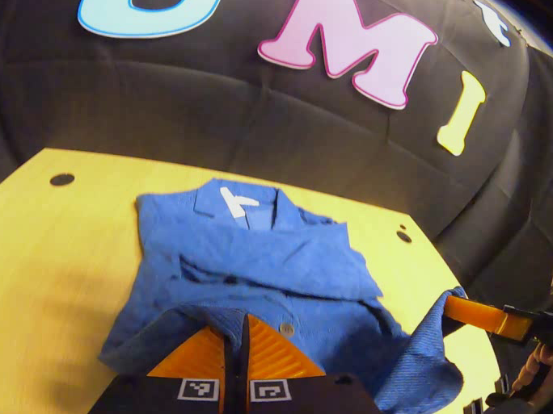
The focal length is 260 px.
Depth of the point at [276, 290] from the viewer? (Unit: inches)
approximately 12.7 inches
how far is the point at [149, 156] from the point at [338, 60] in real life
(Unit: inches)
approximately 19.2 inches
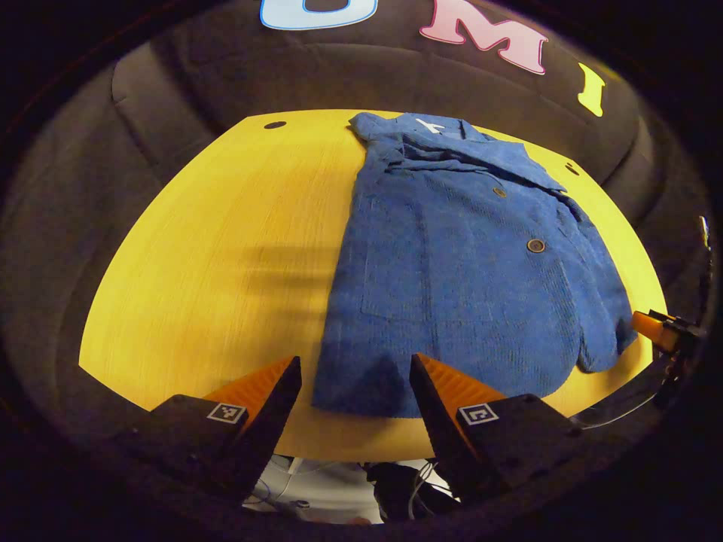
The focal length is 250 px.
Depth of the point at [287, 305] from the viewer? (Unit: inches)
approximately 7.2 inches
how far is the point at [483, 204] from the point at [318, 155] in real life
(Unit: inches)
approximately 9.8 inches
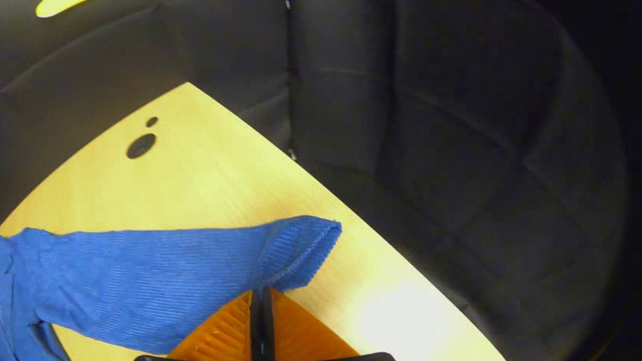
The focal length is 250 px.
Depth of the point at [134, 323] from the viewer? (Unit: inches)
approximately 5.3 inches
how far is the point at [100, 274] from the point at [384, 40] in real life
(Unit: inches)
approximately 25.7 inches
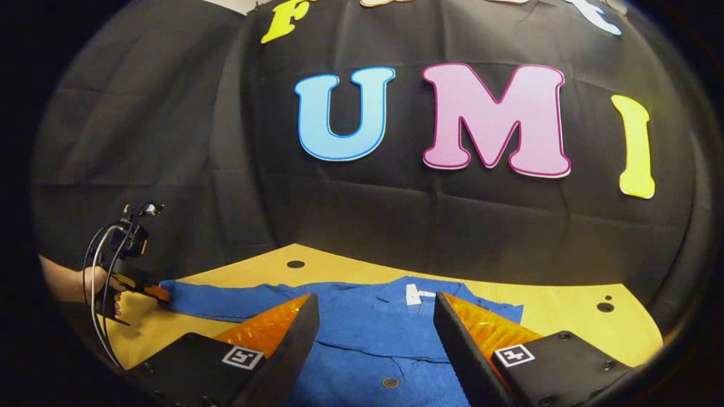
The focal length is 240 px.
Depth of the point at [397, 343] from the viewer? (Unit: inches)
approximately 12.1 inches
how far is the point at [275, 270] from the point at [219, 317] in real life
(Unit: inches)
approximately 10.4 inches
